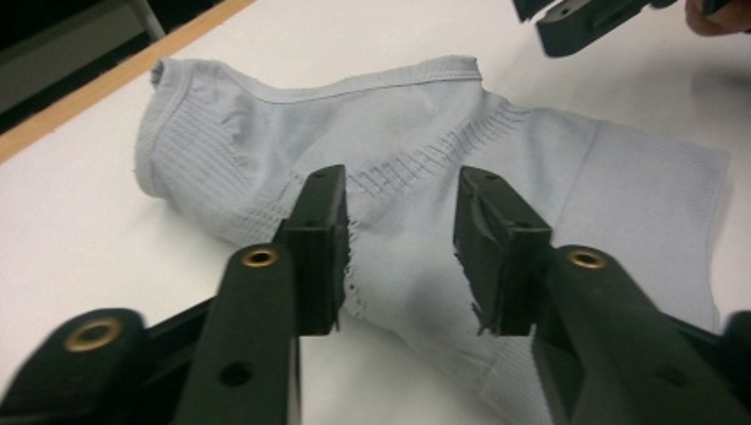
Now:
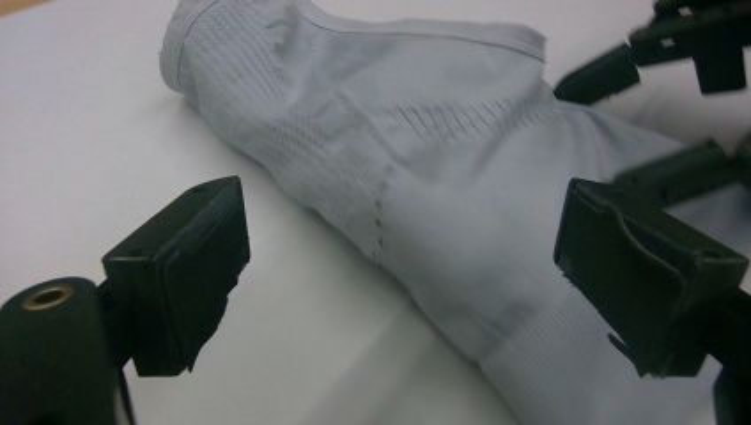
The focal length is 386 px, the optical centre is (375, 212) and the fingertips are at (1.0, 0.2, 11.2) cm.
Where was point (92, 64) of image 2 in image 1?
[82, 191]
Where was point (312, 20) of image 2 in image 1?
[265, 98]
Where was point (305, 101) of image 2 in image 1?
[267, 187]
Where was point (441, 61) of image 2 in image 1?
[383, 114]
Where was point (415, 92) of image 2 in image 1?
[361, 156]
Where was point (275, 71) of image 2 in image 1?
[237, 161]
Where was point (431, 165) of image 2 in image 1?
[391, 218]
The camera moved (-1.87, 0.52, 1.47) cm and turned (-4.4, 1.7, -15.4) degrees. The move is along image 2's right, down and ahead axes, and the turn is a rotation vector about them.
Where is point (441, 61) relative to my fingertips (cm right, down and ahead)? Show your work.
Match in image 1: (383, 114)
Lens distortion: small
Without the rotation = (383, 114) rotated by (4.4, -1.7, 15.4) degrees = (402, 87)
Disparity in x = 402 - 441 = -39 px
Pixels from centre = 402 - 375 = 27 px
Depth = (focal length * move right - pixels from centre * move ahead) / disparity = (386 * (-1.87) - 27 * 1.47) / (-39) = (-721.82 - 39.69) / (-39) = -761.51 / (-39) = 19.5 cm
Right of the camera = (x - centre x) * depth / focal length = (441 - 375) * 19.5 / 386 = 3.3 cm
Down from the camera = (y - centre y) * depth / focal length = (61 - 212) * 19.5 / 386 = -7.6 cm
Offset = (right, down, depth) - fingertips = (3.3, -7.6, 19.5) - (1.0, 0.2, 11.2) = (2.3, -7.8, 8.3) cm
Would closing now pinch that exact spot? no
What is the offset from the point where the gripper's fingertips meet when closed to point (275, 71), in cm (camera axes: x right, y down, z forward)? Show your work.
Match in image 1: (237, 161)
Lens distortion: small
Without the rotation = (237, 161) rotated by (4.4, -1.7, 15.4) degrees = (245, 93)
Disparity in x = 245 - 275 = -30 px
Pixels from centre = 245 - 375 = -130 px
Depth = (focal length * move right - pixels from centre * move ahead) / disparity = (386 * (-1.87) - (-130) * 1.47) / (-30) = (-721.82 - (-191.1)) / (-30) = -530.72 / (-30) = 17.7 cm
Right of the camera = (x - centre x) * depth / focal length = (275 - 375) * 17.7 / 386 = -4.6 cm
Down from the camera = (y - centre y) * depth / focal length = (71 - 212) * 17.7 / 386 = -6.5 cm
Offset = (right, down, depth) - fingertips = (-4.6, -6.5, 17.7) - (1.0, 0.2, 11.2) = (-5.6, -6.7, 6.5) cm
Would closing now pinch that exact spot? no
